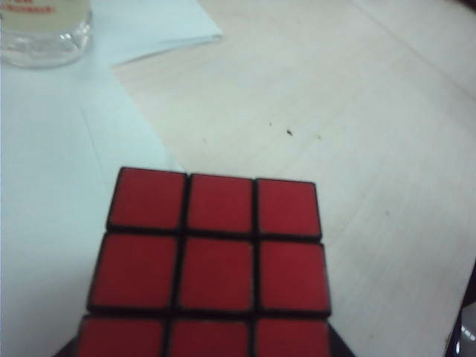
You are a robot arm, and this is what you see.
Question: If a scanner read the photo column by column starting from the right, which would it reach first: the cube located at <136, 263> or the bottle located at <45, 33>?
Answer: The cube

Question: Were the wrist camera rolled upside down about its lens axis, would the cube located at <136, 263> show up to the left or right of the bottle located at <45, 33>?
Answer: Left

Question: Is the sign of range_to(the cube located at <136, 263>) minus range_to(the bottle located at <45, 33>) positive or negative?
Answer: Negative

